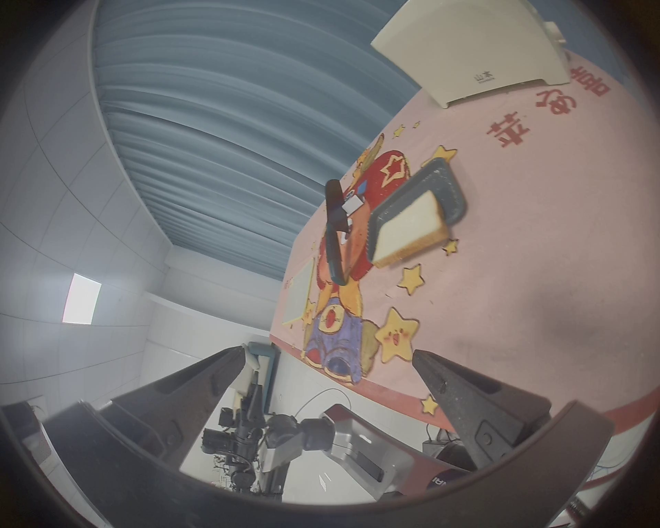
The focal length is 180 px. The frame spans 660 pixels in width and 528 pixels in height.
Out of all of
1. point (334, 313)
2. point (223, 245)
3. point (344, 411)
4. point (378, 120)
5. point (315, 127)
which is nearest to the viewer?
point (334, 313)

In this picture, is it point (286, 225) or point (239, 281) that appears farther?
point (239, 281)

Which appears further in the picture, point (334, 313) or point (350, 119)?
point (350, 119)

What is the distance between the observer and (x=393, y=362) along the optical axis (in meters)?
0.178

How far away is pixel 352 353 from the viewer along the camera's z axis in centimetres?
24.5

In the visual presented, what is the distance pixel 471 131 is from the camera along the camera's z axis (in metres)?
0.155

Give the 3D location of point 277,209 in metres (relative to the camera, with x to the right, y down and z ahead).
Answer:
(-0.489, -0.504, 1.596)

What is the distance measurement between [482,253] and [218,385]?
20.8cm

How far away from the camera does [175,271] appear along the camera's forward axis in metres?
3.017

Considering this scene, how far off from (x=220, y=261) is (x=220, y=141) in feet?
9.989

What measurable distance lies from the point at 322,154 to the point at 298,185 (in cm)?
33.9

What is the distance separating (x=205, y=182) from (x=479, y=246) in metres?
1.902

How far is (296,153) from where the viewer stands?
1.020 metres

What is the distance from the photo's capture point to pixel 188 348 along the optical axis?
276.6 centimetres

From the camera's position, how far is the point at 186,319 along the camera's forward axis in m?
2.847

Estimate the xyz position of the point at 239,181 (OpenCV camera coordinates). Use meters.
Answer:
(-0.743, -0.675, 1.287)

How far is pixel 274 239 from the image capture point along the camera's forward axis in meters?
2.168

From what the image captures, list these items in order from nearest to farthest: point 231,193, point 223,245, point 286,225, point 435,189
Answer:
point 435,189 → point 231,193 → point 286,225 → point 223,245

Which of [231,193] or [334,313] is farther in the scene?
[231,193]

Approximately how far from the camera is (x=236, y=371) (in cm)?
8.3

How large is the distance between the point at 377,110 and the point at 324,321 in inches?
38.03

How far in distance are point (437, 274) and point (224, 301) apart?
13.027ft

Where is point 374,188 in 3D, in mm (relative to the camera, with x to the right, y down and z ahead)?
(91, -156, 350)
